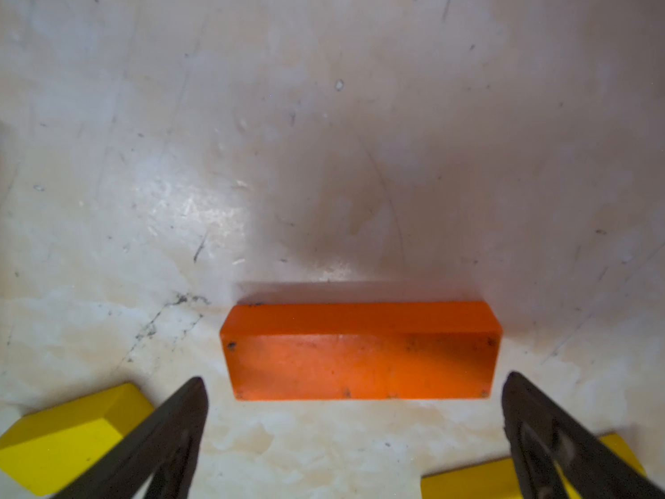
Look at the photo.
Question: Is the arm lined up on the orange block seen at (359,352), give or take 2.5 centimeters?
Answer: yes

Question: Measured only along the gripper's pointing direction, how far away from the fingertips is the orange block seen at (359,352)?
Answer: That'd be 0.7 centimeters.

